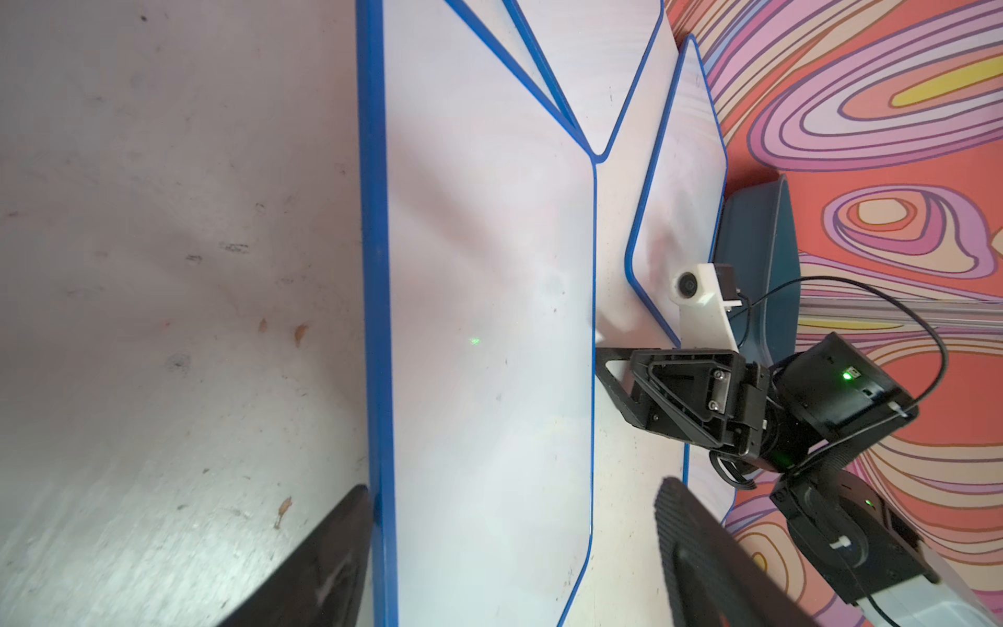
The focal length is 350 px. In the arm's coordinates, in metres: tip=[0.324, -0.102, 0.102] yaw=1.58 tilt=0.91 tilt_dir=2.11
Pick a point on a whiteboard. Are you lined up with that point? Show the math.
Whiteboard: at (489, 325)
Where the gripper would land if lowered straight down: (359, 425)
Error right in the image ≈ 0.075 m
Error up in the image ≈ 0.035 m
Image right, in the arm's axes = (cos(yaw), sin(yaw)) = (cos(1.58), sin(1.58)) = (-0.009, 1.000)
Image up, in the arm's axes = (-sin(yaw), cos(yaw)) = (-1.000, -0.009)
Move = error right × image right + error up × image up = 0.075 × (-0.009, 1.000) + 0.035 × (-1.000, -0.009) = (-0.036, 0.075) m
New position = tip + move = (0.324, -0.102) + (-0.036, 0.075) = (0.288, -0.027) m
Distance to move = √((-0.036)² + 0.075²) = 0.083 m
Lined up (within 0.02 m)? 0.083 ≥ 0.02, so no
